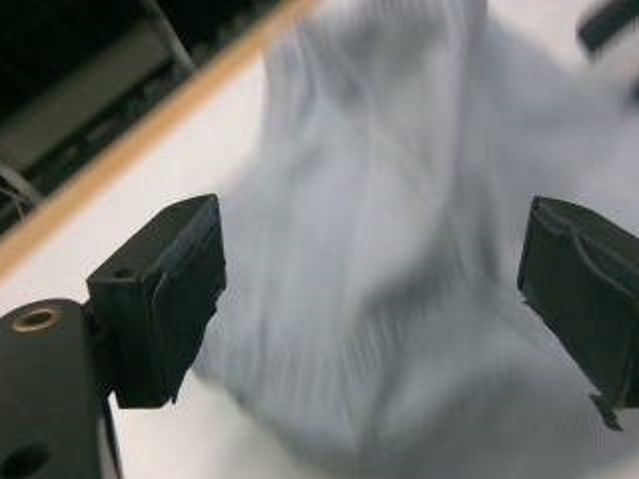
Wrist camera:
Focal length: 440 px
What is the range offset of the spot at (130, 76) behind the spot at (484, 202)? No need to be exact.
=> Approximately 1448 mm.
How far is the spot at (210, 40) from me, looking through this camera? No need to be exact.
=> Depth: 2278 mm.
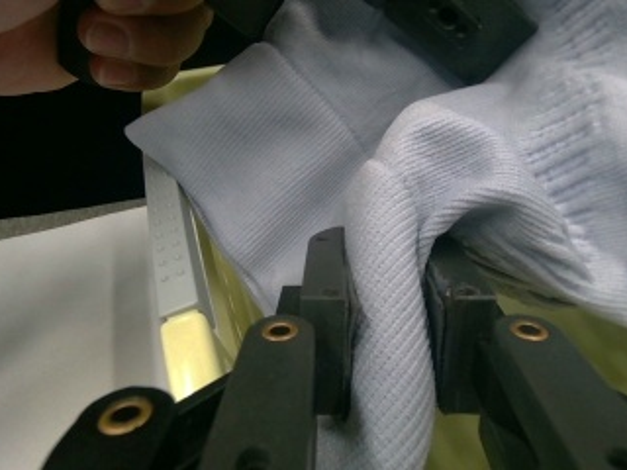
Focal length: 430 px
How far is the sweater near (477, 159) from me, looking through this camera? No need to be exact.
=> Depth: 90 mm.
